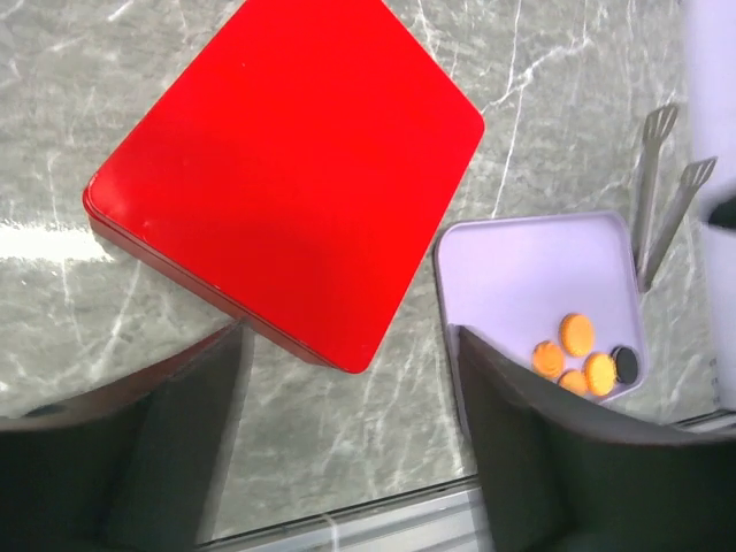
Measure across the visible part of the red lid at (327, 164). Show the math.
Actual span ~ 19.7 cm
Opposite edges: (182, 75), (434, 231)
Apparent span = sqrt((434 - 182)**2 + (231 - 75)**2) = 296 px
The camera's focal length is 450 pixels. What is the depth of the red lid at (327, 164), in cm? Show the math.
Distance from the camera = focal length * actual span / apparent span = 450 * 19.7 / 296 = 29.9 cm
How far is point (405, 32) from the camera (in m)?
0.34
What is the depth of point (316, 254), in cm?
29.2
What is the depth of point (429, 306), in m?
0.42
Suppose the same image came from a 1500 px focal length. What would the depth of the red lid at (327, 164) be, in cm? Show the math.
Distance from the camera = focal length * actual span / apparent span = 1500 * 19.7 / 296 = 99.8 cm
